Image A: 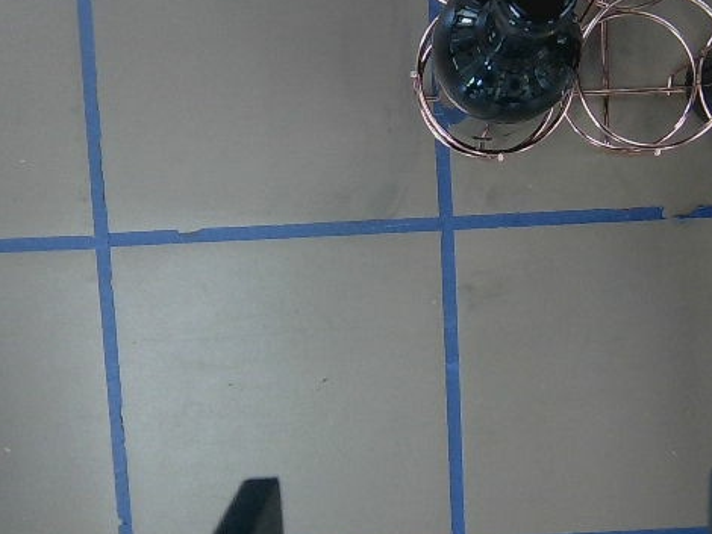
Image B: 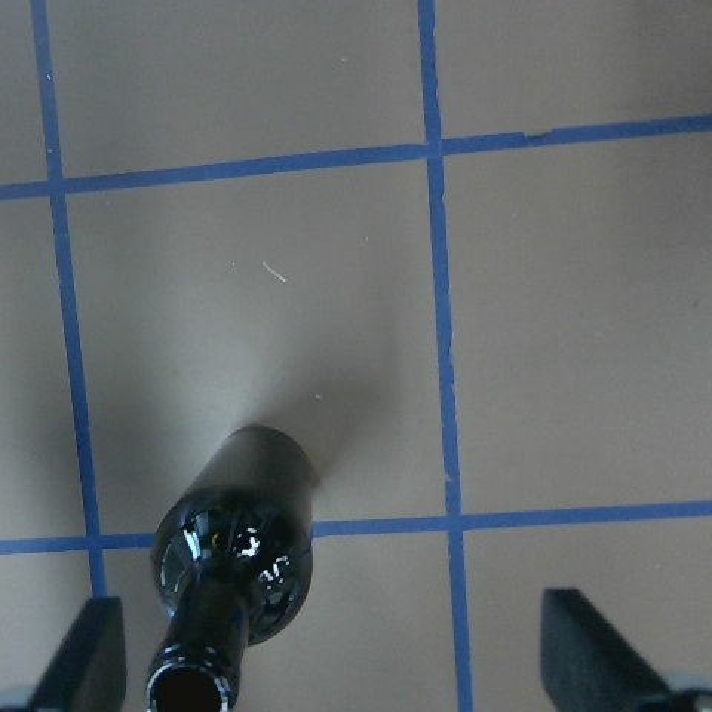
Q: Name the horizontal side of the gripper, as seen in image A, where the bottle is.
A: Right
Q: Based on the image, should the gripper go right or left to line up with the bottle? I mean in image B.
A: Left
